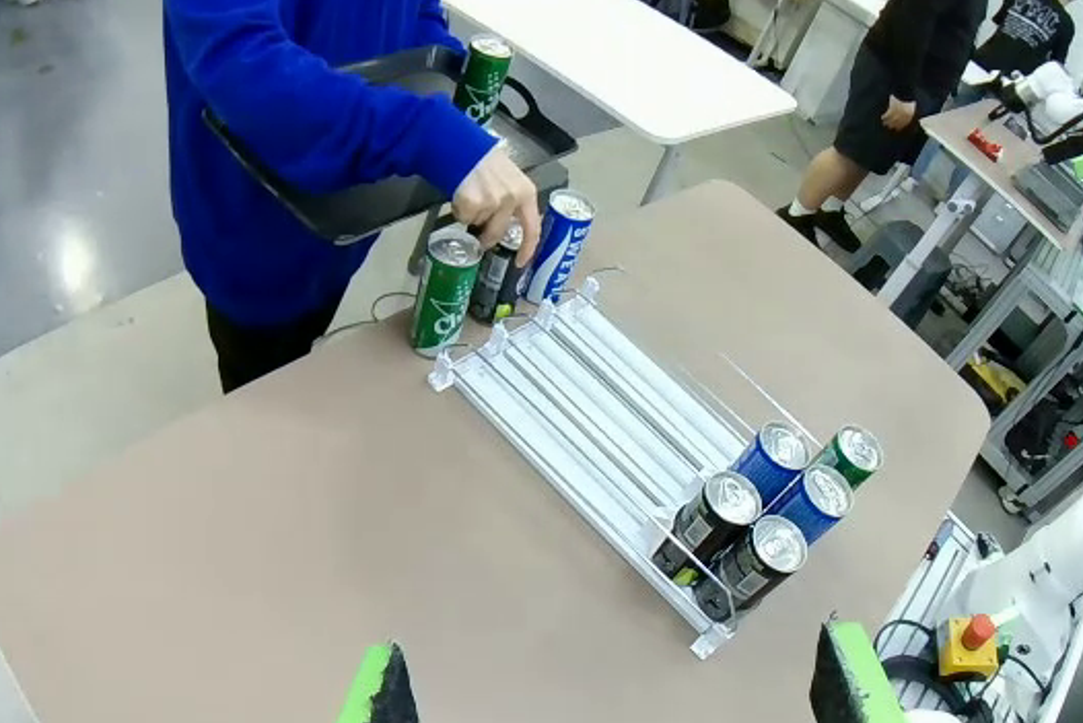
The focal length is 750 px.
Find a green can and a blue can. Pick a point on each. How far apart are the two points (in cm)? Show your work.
Green can: pixel (486, 50), depth ≈ 75.0 cm
Blue can: pixel (775, 458), depth ≈ 61.9 cm
Offset in the image plane ≈ 52.1 cm
Depth offset = 75.0 - 61.9 = 13.1 cm
Distance = √(offset in the image plane² + depth offset²) = √(52.1² + 13.1²) = 53.7 cm
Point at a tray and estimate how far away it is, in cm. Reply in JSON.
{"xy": [348, 215], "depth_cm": 70.0}
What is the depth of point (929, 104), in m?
1.96
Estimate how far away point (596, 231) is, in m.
0.97
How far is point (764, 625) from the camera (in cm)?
69.0
